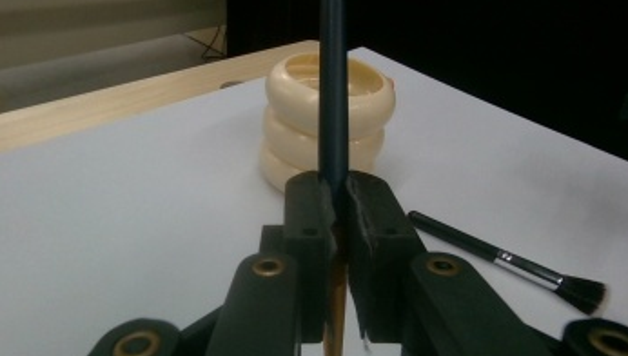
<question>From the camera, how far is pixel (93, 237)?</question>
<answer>about 26.5 cm</answer>
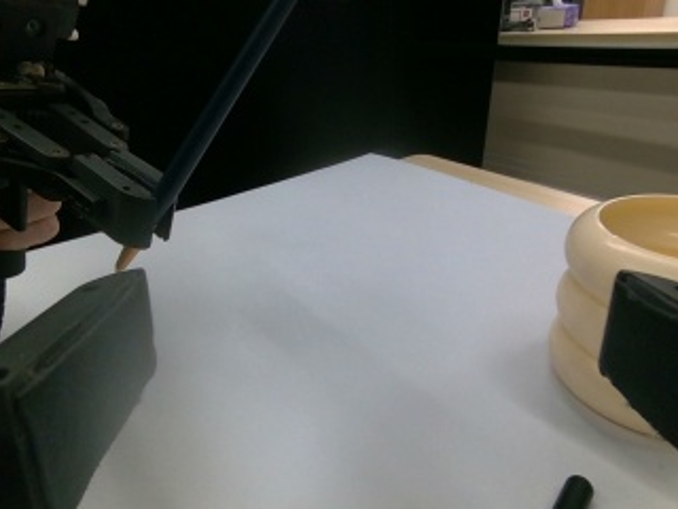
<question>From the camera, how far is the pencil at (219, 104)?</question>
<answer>about 14.8 cm</answer>
